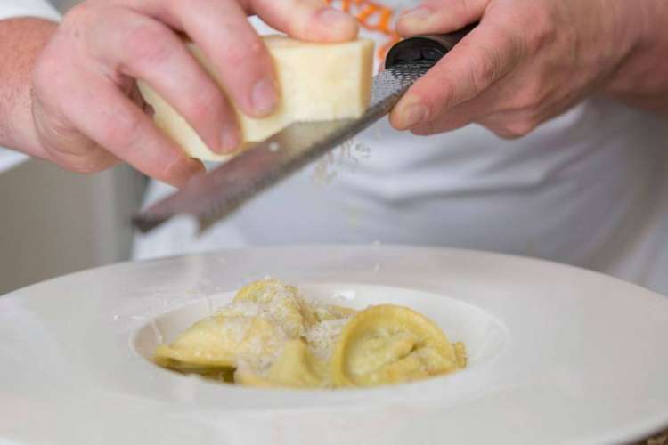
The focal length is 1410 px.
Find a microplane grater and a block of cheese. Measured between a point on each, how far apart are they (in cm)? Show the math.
Microplane grater: at (296, 142), depth: about 58.5 cm
Block of cheese: at (299, 91), depth: about 60.2 cm
Gap across the image: about 2.3 cm
Depth gap = 60.2 - 58.5 = 1.7 cm
Straight-line distance = sqrt(gap across the image^2 + depth gap^2) = sqrt(2.3^2 + 1.7^2) = 2.9 cm
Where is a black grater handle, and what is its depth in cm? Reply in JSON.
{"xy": [425, 48], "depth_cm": 69.1}
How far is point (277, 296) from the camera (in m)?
0.656
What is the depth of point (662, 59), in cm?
84.0
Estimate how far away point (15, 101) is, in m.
0.744
